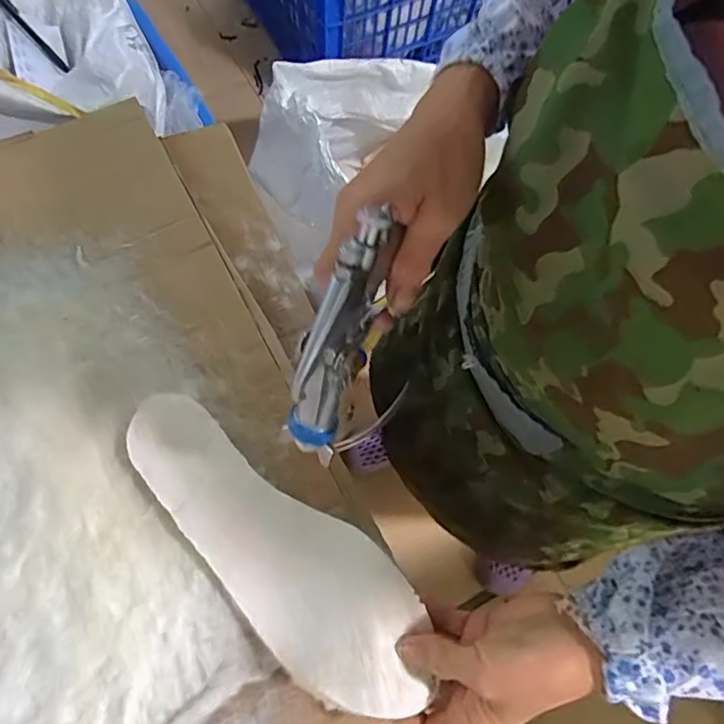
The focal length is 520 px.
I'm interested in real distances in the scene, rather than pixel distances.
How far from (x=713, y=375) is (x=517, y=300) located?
107 mm

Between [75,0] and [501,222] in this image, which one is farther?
[75,0]

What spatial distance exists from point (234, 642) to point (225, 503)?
3.73 inches

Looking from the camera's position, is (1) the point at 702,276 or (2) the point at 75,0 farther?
(2) the point at 75,0

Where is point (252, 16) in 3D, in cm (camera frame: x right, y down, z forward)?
(-33.7, -106.0, 150.2)

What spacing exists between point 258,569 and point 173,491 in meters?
0.08

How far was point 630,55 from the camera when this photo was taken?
0.20m

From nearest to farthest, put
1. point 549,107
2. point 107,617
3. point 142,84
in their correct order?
point 549,107
point 107,617
point 142,84

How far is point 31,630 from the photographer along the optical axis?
1.194 ft

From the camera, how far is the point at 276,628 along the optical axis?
35.9cm

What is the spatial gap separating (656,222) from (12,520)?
443 mm

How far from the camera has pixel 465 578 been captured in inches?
45.22

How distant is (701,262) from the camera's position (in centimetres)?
18.7

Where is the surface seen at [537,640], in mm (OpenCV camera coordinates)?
(93, 149, 307)

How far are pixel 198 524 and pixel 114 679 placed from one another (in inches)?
4.41

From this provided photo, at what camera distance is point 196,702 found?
0.36 metres

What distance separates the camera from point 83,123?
1.638 feet

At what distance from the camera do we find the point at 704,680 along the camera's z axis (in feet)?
0.95

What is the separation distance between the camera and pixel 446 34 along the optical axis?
1368 millimetres

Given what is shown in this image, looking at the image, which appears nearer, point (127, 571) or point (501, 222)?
point (501, 222)

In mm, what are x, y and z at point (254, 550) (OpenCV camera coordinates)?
(-78, 132, 378)

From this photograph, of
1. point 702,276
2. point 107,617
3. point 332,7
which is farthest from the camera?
point 332,7

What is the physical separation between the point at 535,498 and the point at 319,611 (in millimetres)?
224
